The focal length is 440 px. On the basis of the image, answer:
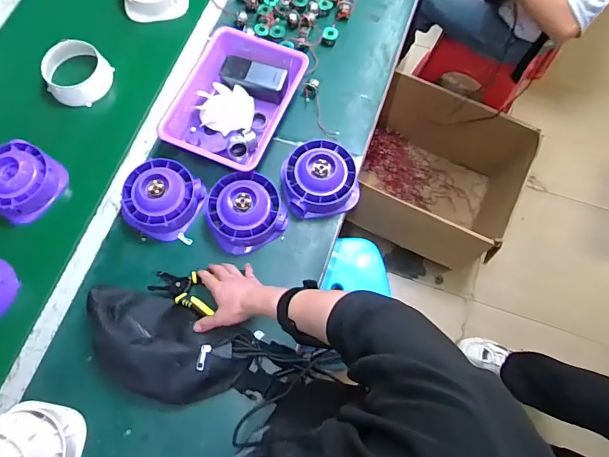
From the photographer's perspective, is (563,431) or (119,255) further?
(563,431)

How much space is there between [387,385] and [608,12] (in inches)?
91.49

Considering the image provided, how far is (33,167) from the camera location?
0.757 m

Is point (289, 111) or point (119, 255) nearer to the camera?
point (119, 255)

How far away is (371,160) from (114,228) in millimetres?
1051

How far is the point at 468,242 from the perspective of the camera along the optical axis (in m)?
1.333

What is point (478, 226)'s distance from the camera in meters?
1.449

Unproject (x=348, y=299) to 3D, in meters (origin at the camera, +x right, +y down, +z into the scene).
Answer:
(0.049, 0.079, 0.490)

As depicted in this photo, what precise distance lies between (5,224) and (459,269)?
1.232 metres

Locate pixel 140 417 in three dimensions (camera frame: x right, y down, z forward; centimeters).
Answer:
(-25.8, 29.7, 67.7)

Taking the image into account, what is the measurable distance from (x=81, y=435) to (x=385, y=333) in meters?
0.545

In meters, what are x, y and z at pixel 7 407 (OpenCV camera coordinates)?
(-0.469, 0.282, 0.666)

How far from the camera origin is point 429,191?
1608 millimetres

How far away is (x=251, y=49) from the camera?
871mm

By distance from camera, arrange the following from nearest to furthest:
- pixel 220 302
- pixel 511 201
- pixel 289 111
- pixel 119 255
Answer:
pixel 220 302
pixel 119 255
pixel 289 111
pixel 511 201

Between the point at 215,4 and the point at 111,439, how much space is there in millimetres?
866

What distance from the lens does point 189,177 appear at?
77.3 centimetres

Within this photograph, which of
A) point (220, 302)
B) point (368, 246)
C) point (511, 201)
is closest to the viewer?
point (220, 302)

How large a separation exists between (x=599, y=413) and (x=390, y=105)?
1.042 m

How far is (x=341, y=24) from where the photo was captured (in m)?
0.938

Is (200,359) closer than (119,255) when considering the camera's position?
Yes

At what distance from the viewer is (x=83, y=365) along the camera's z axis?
696mm

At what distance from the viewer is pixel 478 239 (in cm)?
129.2
